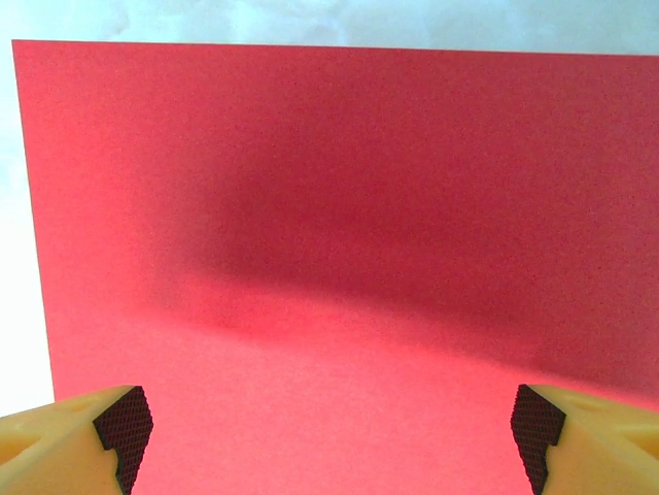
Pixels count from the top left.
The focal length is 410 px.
* **depth to the spot at pixel (418, 373):** 11.2 cm.
* **the spot at pixel (601, 129) depth estimate:** 9.1 cm.
* **the spot at pixel (471, 413) range from camera:** 11.2 cm.
* **the spot at pixel (563, 448) depth estimate:** 7.5 cm.
* **the spot at pixel (597, 36) depth value:** 8.8 cm.
* **viewer distance to the spot at pixel (210, 372):** 12.3 cm.
